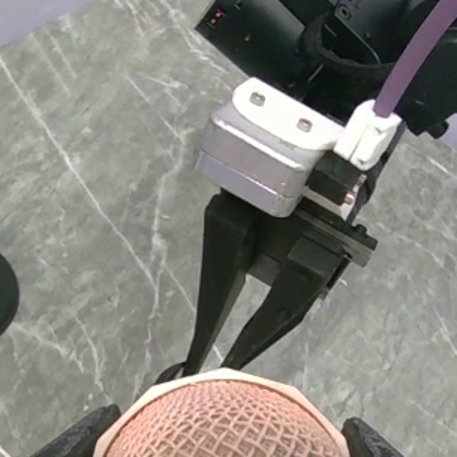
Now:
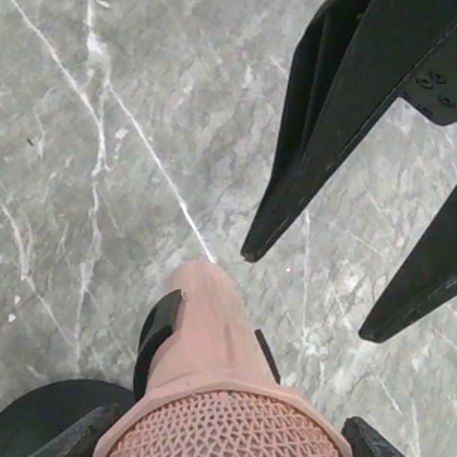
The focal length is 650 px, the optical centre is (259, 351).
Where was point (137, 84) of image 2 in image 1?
[183, 263]
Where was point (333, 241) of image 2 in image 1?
[328, 364]
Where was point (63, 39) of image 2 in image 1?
[137, 239]
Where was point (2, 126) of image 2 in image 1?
[93, 290]
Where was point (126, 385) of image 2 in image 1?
out of view
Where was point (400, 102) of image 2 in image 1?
[386, 267]
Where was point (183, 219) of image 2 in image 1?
hidden
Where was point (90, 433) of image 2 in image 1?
on the gripper
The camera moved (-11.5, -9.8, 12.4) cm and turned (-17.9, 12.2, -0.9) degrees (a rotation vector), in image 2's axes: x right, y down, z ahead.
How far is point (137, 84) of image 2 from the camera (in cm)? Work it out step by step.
Match in image 1: (183, 263)
Lens distortion: small
Corrected for the turn = (183, 263) rotated by (17.9, -12.2, 0.9) degrees = (23, 25)
Disparity in x = 23 - 137 = -114 px
Pixels from centre = 23 - 259 = -236 px
Depth = (focal length * move right - pixels from centre * move ahead) / disparity = (650 * (-11.5) - (-236) * 12.4) / (-114) = (-7475 - (-2926.4)) / (-114) = -4548.6 / (-114) = 39.9 cm
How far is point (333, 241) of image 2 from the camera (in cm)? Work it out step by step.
Match in image 1: (328, 364)
Lens distortion: small
Corrected for the turn = (328, 364) rotated by (17.9, -12.2, 0.9) degrees = (189, 155)
Disparity in x = 189 - 333 = -144 px
Pixels from centre = 189 - 259 = -70 px
Depth = (focal length * move right - pixels from centre * move ahead) / disparity = (650 * (-11.5) - (-70) * 12.4) / (-144) = (-7475 - (-868)) / (-144) = -6607 / (-144) = 45.9 cm
